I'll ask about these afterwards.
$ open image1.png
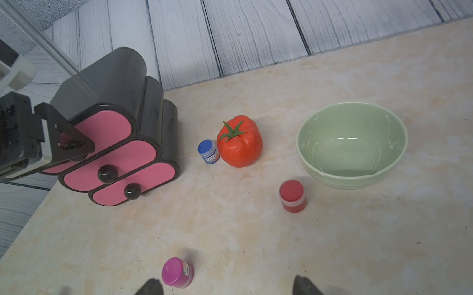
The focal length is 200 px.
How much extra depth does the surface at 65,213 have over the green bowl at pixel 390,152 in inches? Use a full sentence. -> From the viewpoint, the surface at 65,213 is farther than the green bowl at pixel 390,152 by approximately 8.6 inches.
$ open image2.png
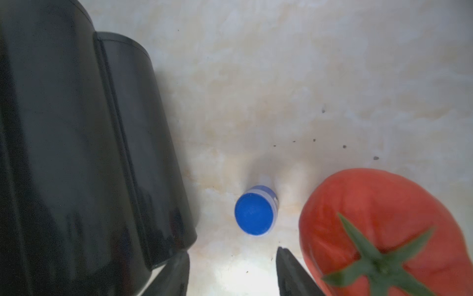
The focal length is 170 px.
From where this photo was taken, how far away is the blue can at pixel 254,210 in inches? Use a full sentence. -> The blue can at pixel 254,210 has a depth from the camera of 5.3 inches.
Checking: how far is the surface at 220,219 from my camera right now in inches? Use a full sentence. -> From the look of it, the surface at 220,219 is 7.0 inches from the camera.
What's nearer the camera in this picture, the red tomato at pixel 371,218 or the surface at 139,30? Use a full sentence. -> Checking the red tomato at pixel 371,218 against the surface at 139,30, the one with less depth is the red tomato at pixel 371,218.
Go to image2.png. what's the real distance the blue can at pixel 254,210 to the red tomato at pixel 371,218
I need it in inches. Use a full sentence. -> The blue can at pixel 254,210 and the red tomato at pixel 371,218 sit about 2.9 inches from each other.
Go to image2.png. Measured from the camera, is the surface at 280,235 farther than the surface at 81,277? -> yes
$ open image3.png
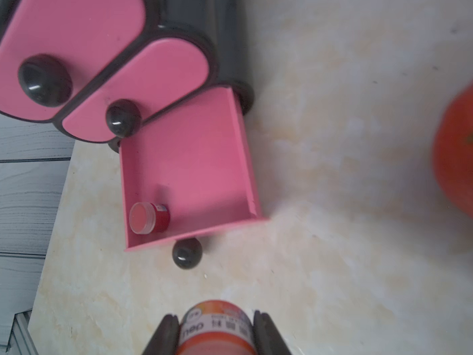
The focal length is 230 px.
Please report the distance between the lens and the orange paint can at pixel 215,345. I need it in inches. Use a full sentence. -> The orange paint can at pixel 215,345 has a depth from the camera of 2.8 inches.
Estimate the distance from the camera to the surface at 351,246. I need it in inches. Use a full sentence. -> The distance between the lens and the surface at 351,246 is 6.7 inches.
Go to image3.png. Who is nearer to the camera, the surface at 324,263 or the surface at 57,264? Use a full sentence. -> The surface at 324,263 and the surface at 57,264 differ in depth, and the closer of them is the surface at 324,263.
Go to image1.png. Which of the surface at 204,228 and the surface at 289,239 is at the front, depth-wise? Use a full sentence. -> Comparing how far the surface at 204,228 and the surface at 289,239 are from the camera, the nearer is the surface at 289,239.
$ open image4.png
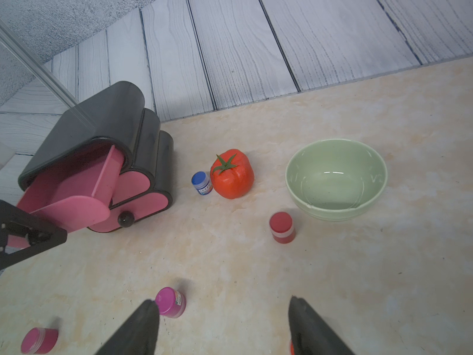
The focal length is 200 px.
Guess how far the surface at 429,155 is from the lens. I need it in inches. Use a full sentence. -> The distance between the lens and the surface at 429,155 is 11.8 inches.
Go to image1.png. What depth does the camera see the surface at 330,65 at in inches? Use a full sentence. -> The camera sees the surface at 330,65 at a depth of 16.8 inches.
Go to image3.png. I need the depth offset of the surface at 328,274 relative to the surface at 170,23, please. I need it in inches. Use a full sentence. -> Behind the surface at 170,23, at a greater camera distance, sits the surface at 328,274, by 1.5 inches.
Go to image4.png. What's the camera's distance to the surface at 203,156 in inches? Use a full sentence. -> The distance between the lens and the surface at 203,156 is 18.2 inches.
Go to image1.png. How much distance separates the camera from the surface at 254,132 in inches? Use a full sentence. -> The camera is separated from the surface at 254,132 by 12.2 inches.
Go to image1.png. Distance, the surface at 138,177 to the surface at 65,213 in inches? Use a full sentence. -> distance from the surface at 138,177 to the surface at 65,213 is roughly 10.8 inches
